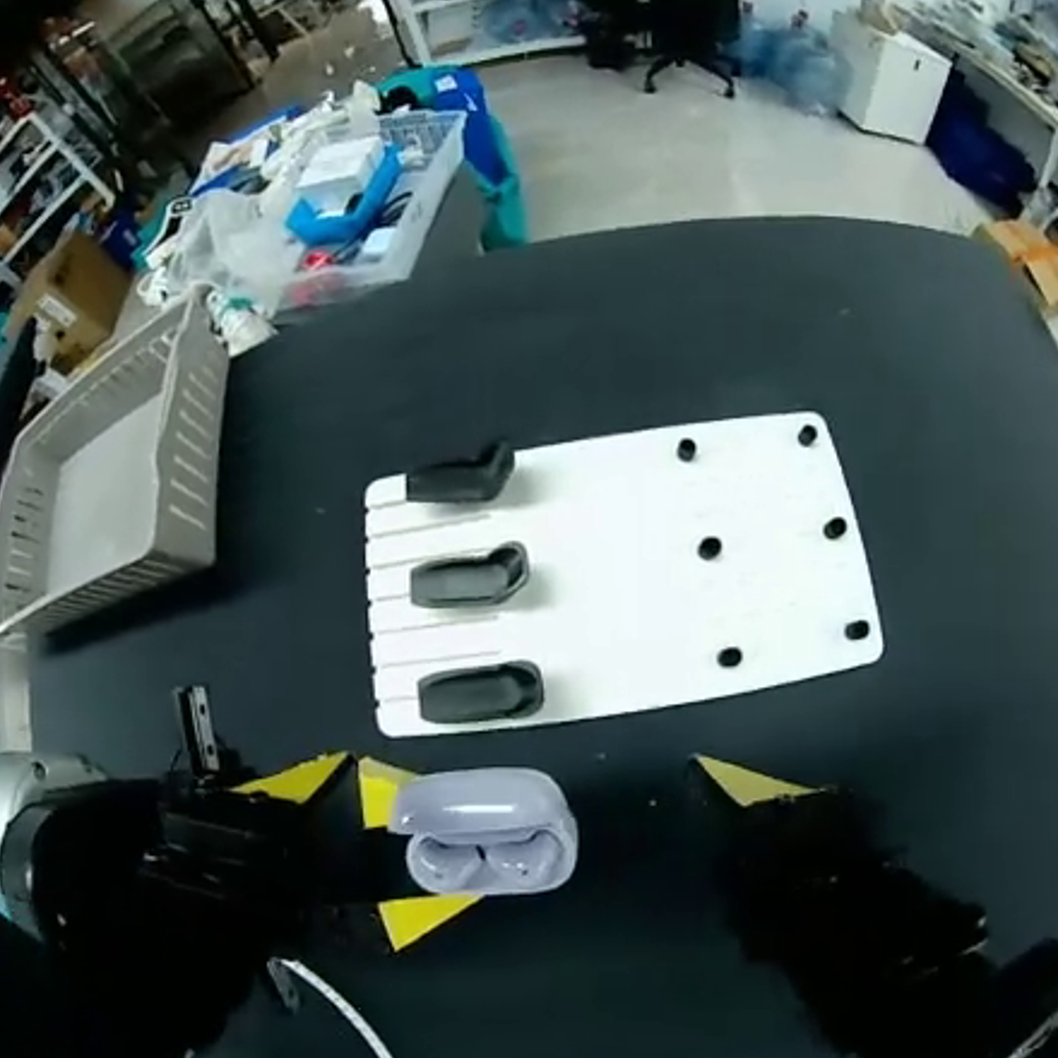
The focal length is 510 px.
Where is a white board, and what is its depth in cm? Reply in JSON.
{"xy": [626, 619], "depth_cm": 27.3}
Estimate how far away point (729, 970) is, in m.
0.22
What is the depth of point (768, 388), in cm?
29.4
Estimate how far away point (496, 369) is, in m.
0.33
